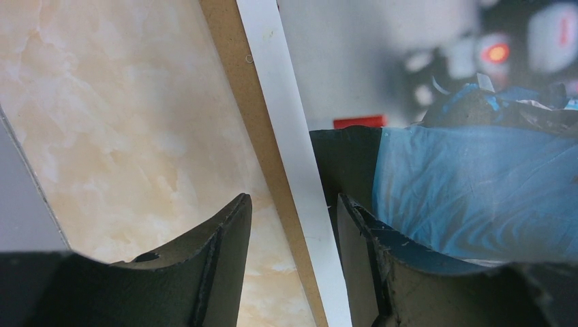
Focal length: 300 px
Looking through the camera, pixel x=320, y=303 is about 7.0 inches away.
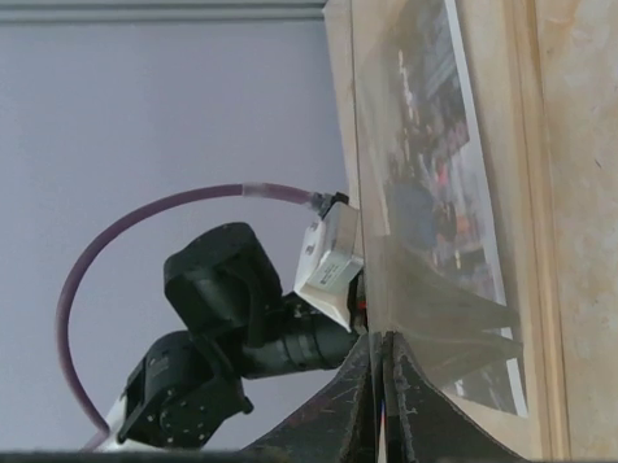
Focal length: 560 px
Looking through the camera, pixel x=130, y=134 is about 35.0 inches away.
